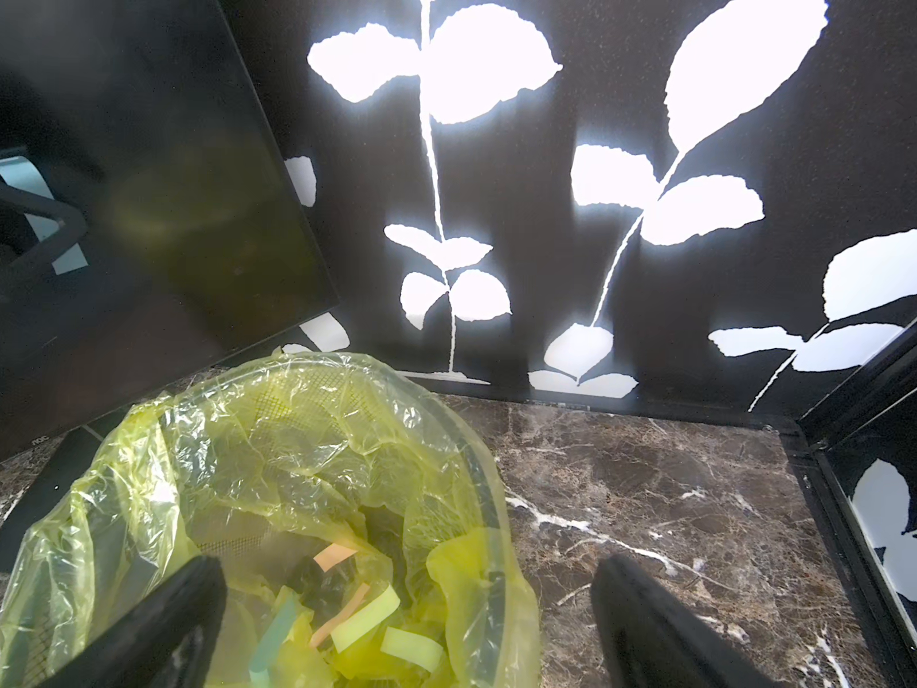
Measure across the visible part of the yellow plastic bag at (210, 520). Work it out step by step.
Real span ≈ 24.2 cm
Opposite edges: (40, 520), (506, 520)
Span in pixels = 506 - 40 = 466 px
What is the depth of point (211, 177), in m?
0.283
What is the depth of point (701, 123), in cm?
30.3
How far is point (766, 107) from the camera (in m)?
0.287
